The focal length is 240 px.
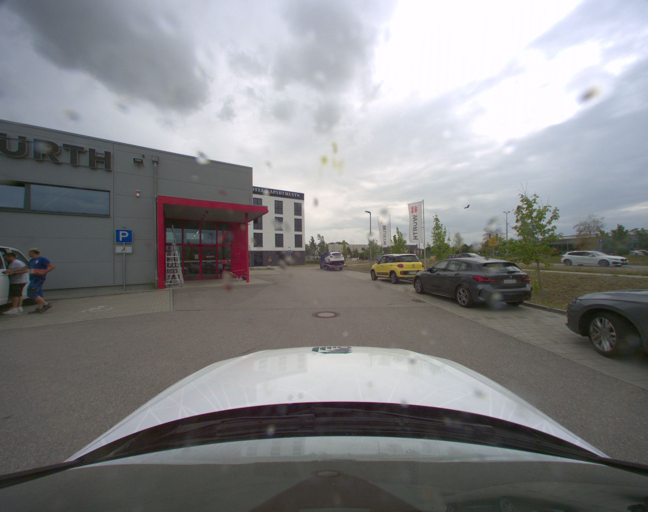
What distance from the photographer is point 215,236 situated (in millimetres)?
16650

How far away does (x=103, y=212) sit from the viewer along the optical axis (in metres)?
10.8

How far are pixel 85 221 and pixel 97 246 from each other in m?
1.15

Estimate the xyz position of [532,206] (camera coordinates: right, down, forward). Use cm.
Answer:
(961, -225, 1140)

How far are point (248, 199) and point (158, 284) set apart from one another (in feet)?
20.7

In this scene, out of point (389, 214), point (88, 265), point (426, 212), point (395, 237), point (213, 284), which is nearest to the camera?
point (88, 265)

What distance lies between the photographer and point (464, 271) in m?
7.25

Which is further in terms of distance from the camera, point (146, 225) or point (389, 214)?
point (389, 214)

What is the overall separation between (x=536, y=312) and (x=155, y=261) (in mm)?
14697

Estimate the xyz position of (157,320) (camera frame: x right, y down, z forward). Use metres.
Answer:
(-4.16, 1.59, 5.92)

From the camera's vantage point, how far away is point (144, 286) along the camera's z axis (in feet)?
37.8

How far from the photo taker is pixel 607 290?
3.71 metres

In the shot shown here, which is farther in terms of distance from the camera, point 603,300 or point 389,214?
point 389,214

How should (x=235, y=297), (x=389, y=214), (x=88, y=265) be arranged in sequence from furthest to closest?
(x=389, y=214), (x=88, y=265), (x=235, y=297)

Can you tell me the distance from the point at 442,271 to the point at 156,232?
1275 cm

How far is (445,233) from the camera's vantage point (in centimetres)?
1939

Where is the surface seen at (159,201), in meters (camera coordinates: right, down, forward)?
(-7.88, -2.42, 11.32)

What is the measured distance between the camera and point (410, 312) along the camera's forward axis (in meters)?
6.51

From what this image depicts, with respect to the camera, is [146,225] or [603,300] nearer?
[603,300]

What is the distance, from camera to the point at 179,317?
6.12m

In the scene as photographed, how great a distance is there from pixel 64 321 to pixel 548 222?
17.9 meters

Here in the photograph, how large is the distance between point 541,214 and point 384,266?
25.1 feet

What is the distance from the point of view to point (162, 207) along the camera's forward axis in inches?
449
